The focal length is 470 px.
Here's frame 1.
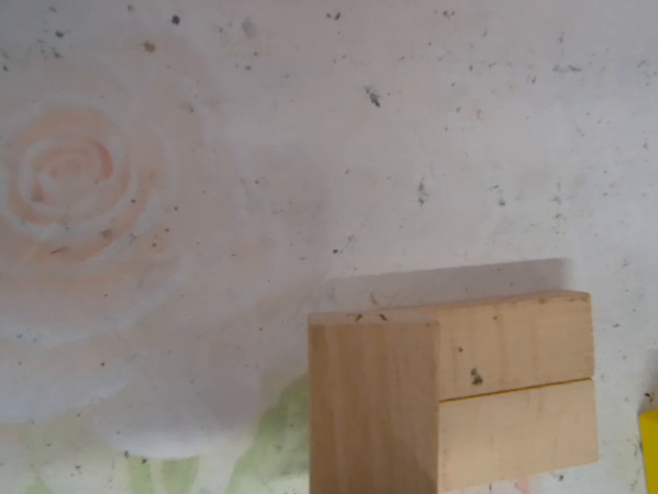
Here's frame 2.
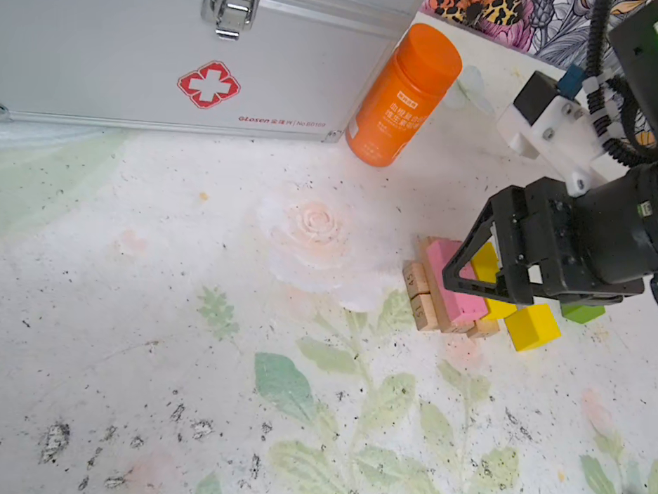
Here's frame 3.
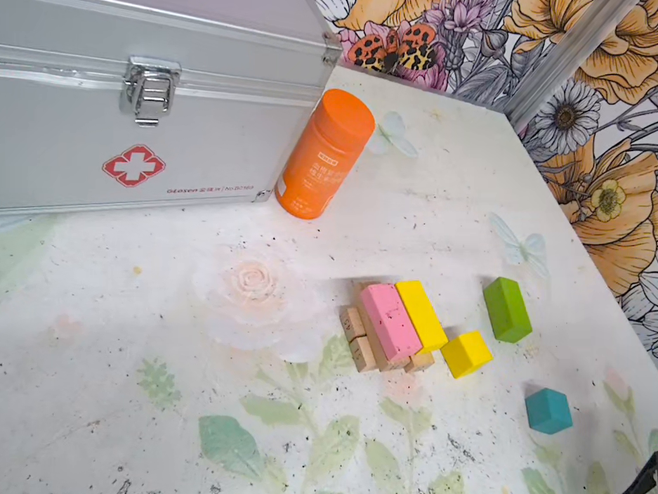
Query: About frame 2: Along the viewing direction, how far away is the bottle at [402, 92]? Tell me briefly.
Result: 37.9 centimeters.
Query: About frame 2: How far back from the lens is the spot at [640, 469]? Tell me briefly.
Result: 40.3 centimeters, roughly.
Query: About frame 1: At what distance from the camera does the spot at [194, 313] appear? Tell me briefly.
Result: It's about 13.7 centimeters away.
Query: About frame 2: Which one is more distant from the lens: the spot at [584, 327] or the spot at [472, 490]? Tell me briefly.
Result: Farther: the spot at [584, 327]
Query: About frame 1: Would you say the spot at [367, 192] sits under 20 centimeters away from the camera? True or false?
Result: True.
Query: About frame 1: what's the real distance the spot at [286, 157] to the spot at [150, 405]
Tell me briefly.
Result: That's roughly 7.6 centimeters.
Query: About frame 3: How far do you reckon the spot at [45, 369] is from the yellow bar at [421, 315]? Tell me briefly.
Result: Looks like 27.2 centimeters.
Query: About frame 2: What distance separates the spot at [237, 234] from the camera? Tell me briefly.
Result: I'd estimate 34.5 centimeters.
